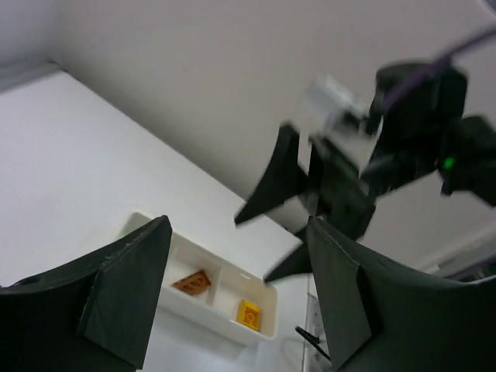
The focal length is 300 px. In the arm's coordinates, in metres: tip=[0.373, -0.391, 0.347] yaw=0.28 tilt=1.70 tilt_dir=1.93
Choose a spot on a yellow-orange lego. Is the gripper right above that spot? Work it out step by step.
Yellow-orange lego: at (249, 311)
Spot straight below the gripper: below the image
Offset right in the image ≈ 0.211 m
Offset up in the image ≈ 0.145 m
Image right, in the arm's axes = (cos(yaw), sin(yaw)) = (cos(0.28), sin(0.28)) = (0.961, 0.276)
Image up, in the arm's axes = (-sin(yaw), cos(yaw)) = (-0.276, 0.961)
Move = offset right × image right + offset up × image up = 0.211 × (0.961, 0.276) + 0.145 × (-0.276, 0.961) = (0.163, 0.198) m
New position = tip + move = (0.373, -0.391) + (0.163, 0.198) = (0.536, -0.193) m
Distance to move = √(0.163² + 0.198²) = 0.256 m
Lined up (within 0.02 m)? 0.256 ≥ 0.02, so no
